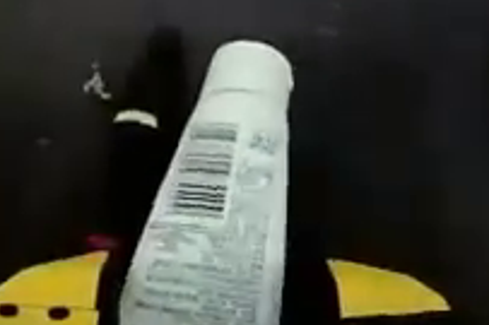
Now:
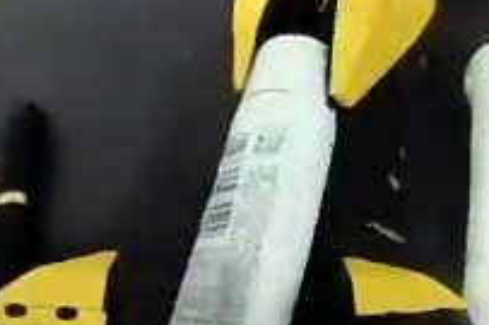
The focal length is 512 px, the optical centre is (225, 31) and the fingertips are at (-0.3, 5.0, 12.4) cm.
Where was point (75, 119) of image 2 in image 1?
[200, 59]
